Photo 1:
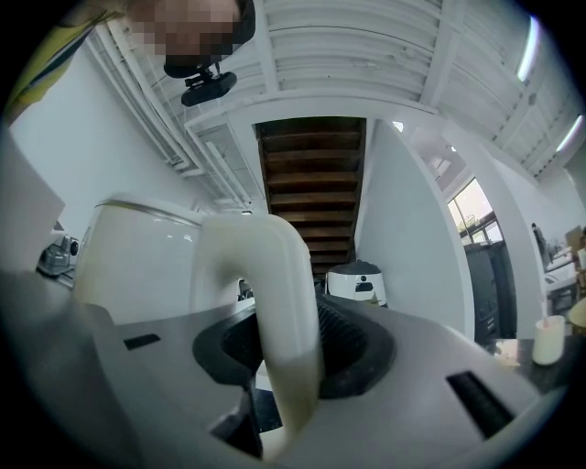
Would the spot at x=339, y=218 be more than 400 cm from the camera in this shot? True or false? False.
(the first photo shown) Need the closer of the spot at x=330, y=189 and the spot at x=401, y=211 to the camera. The spot at x=401, y=211.
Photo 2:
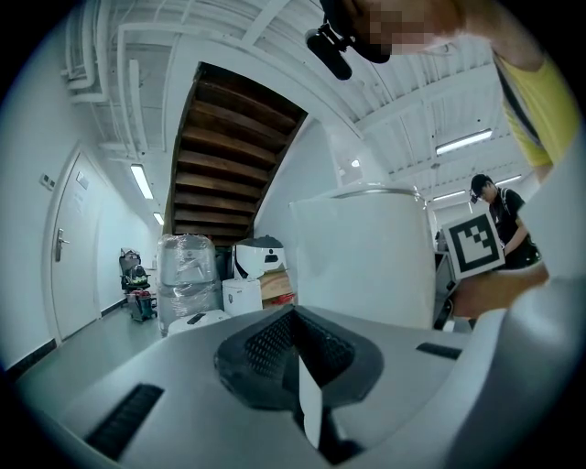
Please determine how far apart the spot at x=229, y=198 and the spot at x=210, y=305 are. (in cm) 153 cm.
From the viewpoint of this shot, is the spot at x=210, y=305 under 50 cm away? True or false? False.
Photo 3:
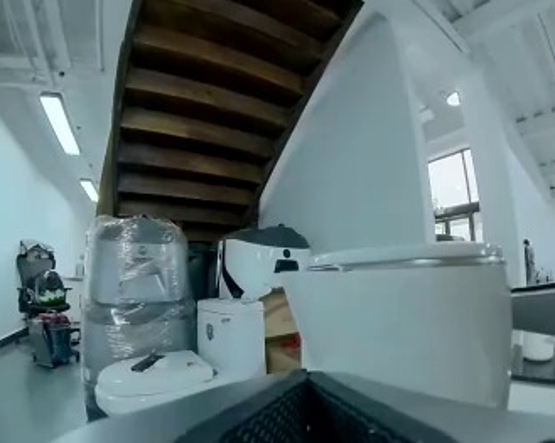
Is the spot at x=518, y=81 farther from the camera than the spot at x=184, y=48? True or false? True.
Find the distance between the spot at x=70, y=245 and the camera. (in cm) 424 cm.
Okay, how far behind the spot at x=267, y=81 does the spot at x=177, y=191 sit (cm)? 51 cm.
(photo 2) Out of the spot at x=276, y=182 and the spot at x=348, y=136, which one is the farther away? The spot at x=276, y=182.
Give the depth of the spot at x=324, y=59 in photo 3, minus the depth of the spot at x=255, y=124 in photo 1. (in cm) 29 cm.
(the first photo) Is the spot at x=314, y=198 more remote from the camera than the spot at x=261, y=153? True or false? True.
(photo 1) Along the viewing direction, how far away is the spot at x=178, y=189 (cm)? 177 cm.
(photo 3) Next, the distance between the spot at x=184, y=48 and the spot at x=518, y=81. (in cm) 300 cm.
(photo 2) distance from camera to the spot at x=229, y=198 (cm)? 198 cm.
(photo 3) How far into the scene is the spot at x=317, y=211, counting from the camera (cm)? 182 cm.
